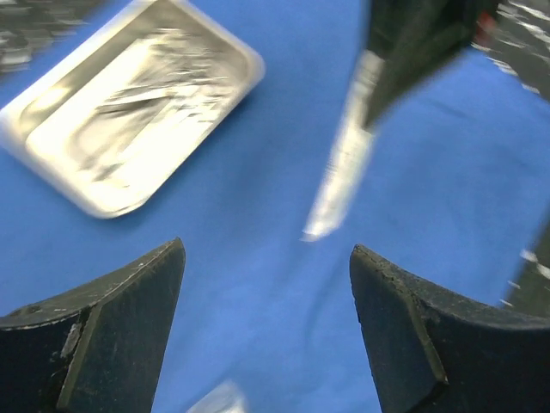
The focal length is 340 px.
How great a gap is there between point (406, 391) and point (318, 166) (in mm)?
330

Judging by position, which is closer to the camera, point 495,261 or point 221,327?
point 221,327

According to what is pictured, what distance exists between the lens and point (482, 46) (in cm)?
49.8

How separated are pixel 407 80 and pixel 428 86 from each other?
0.294 m

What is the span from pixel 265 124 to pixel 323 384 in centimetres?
29.3

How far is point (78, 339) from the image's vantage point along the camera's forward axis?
0.230ft

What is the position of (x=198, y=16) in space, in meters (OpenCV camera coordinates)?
(-0.084, -0.228, 0.397)

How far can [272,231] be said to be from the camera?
373 mm

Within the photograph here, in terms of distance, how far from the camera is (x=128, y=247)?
346 millimetres

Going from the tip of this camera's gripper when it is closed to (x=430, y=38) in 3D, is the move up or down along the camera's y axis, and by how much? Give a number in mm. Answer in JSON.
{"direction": "up", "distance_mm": 119}

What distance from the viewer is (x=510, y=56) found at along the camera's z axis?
50.3cm

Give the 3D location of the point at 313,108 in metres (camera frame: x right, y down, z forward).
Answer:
(0.056, -0.125, 0.421)

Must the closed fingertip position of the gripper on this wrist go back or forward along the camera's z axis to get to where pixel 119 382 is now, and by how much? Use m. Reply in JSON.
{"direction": "back", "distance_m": 0.061}

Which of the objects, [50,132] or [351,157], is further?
[50,132]

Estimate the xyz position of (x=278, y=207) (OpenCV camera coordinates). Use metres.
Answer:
(0.011, -0.001, 0.381)

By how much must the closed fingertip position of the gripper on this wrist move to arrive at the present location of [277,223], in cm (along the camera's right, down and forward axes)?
(1.1, -0.3, 22.7)

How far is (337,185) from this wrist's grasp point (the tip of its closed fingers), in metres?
0.098

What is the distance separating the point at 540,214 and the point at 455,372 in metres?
0.490

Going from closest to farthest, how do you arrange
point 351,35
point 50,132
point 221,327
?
point 221,327 < point 50,132 < point 351,35

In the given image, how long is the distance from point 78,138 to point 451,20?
362mm

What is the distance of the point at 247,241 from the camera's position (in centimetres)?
36.6

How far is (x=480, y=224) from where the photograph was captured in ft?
1.357

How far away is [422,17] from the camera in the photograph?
177 millimetres

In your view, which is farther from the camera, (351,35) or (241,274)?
(351,35)

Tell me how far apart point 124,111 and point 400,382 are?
1.279ft

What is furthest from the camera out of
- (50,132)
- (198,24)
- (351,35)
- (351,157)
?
(351,35)

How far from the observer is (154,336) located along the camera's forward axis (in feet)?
0.373
